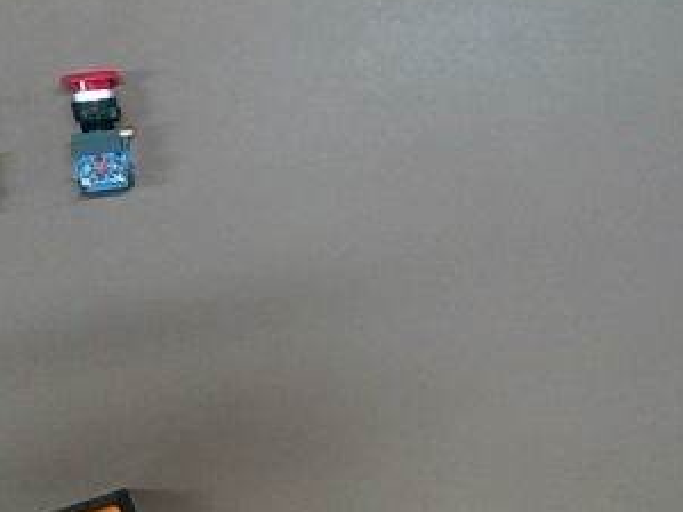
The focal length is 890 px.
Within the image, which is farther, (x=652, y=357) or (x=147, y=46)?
(x=652, y=357)

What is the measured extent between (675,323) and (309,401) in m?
0.258

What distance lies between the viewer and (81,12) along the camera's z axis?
0.579 m

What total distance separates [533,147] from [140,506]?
37.2 centimetres

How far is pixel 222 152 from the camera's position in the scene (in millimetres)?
595

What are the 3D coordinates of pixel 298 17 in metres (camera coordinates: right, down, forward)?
(-0.029, -0.157, 0.584)

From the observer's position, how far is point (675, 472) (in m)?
0.633

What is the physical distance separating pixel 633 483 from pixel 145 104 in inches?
16.96

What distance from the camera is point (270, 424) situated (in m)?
0.620

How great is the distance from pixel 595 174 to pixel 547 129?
0.045 metres

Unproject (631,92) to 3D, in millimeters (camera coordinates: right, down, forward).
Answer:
(192, -108, 598)

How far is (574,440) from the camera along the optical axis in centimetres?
62.8

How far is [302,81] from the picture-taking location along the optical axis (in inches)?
23.23

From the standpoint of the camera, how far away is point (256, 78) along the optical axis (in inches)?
23.19

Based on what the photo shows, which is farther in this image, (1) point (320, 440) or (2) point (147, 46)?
(1) point (320, 440)

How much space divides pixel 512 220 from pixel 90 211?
0.288 m

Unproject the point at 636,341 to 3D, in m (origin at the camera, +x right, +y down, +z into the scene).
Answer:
(0.203, 0.059, 0.620)

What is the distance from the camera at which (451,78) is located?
23.34 inches

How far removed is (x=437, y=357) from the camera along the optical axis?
0.617m

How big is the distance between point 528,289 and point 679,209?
114mm
